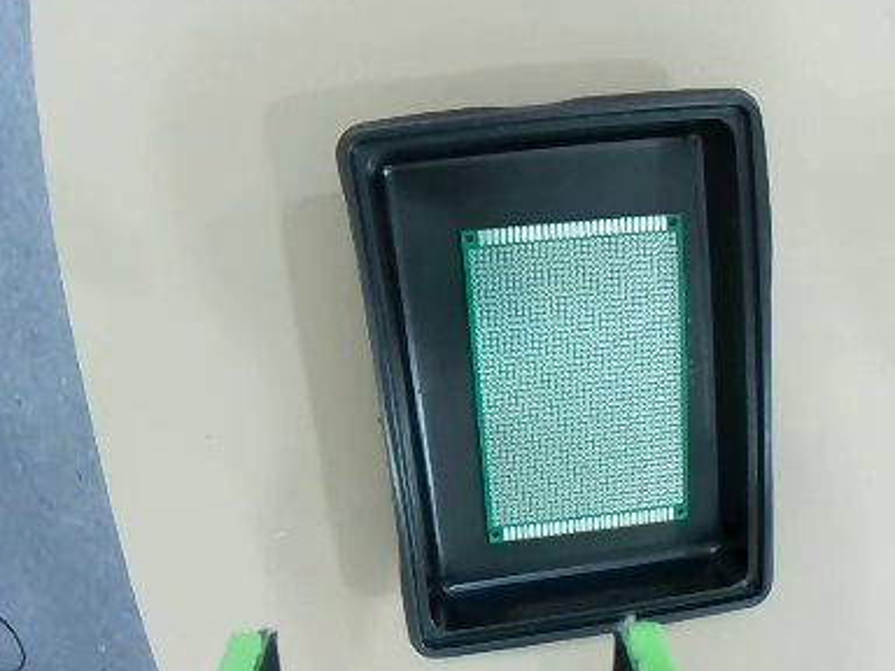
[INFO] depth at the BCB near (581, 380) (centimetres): 30.3
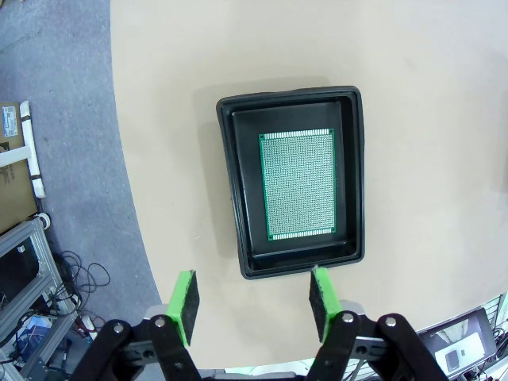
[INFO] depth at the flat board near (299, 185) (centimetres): 30.3
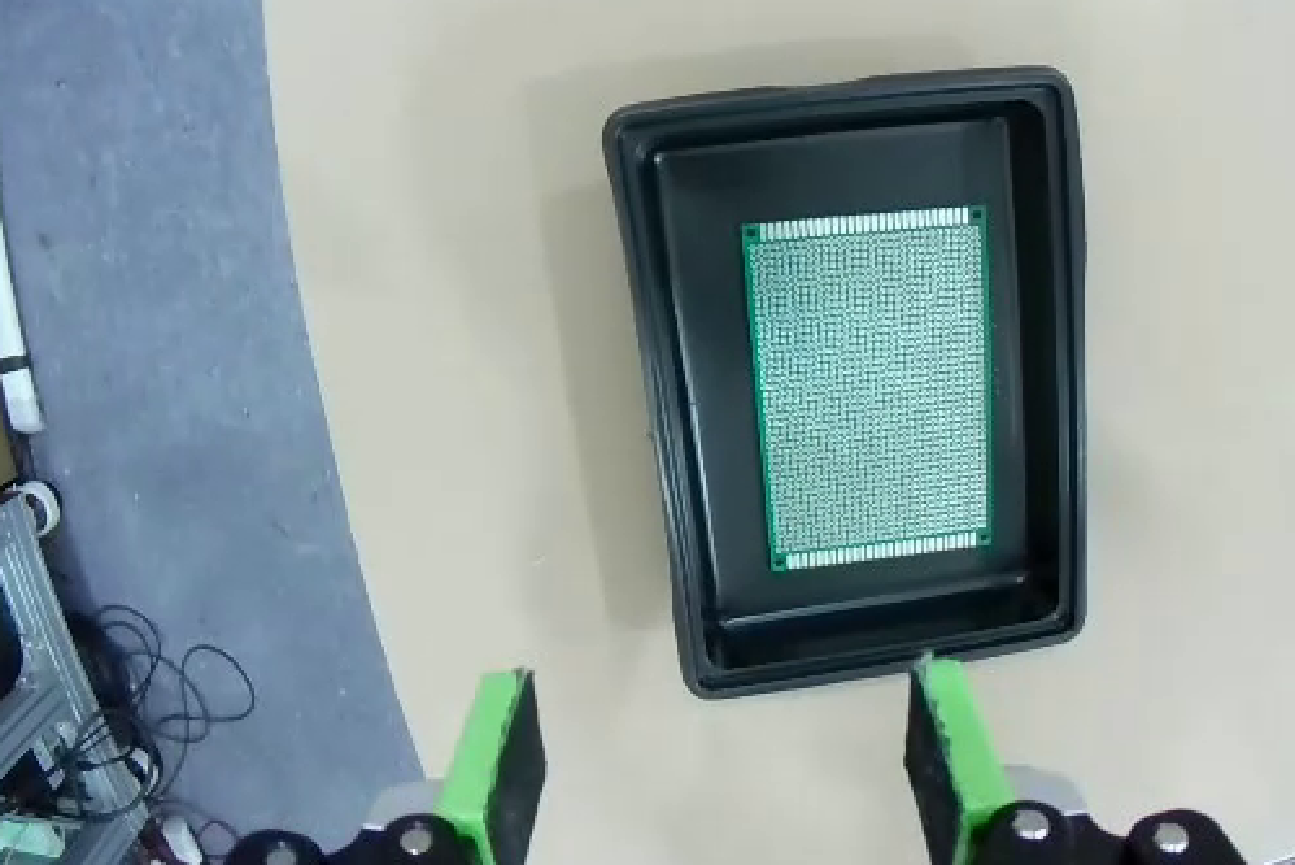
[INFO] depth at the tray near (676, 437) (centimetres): 28.3
